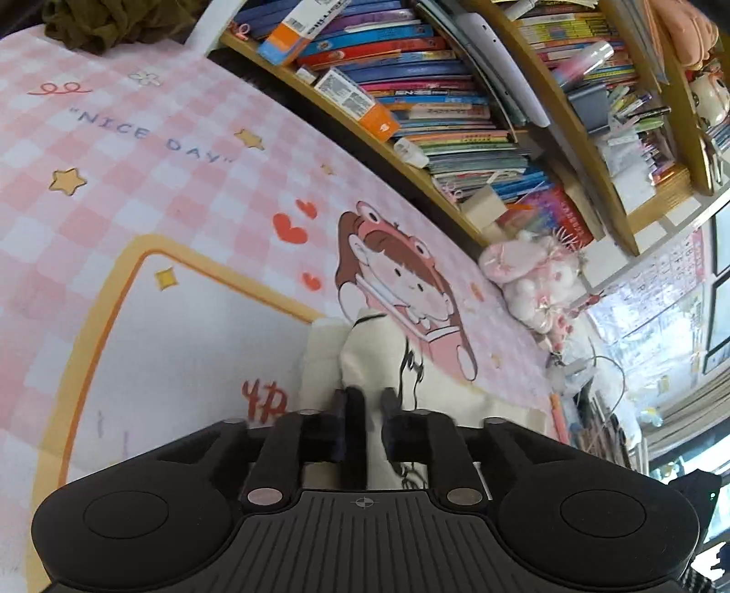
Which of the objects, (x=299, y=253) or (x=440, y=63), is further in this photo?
(x=440, y=63)

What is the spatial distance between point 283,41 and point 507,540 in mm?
548

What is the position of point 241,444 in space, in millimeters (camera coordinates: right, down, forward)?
(-35, 36, 85)

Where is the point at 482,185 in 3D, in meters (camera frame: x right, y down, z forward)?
(0.224, -0.251, 0.603)

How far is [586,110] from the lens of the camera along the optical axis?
404 mm

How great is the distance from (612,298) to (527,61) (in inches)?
42.12

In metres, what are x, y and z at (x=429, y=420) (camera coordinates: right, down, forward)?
(0.019, 0.032, 0.101)

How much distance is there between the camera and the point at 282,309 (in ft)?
0.693

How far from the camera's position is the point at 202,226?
197mm

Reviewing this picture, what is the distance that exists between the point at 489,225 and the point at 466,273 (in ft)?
0.510

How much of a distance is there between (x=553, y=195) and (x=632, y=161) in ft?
0.651

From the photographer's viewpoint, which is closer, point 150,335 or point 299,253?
point 150,335

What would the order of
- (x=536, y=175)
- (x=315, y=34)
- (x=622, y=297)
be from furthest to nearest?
(x=622, y=297), (x=536, y=175), (x=315, y=34)

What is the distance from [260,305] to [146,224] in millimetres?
88

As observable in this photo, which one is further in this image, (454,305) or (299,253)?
(454,305)

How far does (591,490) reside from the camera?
0.054 metres

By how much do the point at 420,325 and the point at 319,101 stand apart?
36.8 cm

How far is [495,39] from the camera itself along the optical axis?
330mm

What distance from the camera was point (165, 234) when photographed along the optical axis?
0.568 feet

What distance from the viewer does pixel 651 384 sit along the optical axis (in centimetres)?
163.8

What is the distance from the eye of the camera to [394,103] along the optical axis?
1.634 ft

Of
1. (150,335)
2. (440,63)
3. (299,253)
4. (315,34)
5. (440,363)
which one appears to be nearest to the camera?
(150,335)

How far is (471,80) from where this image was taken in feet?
1.491
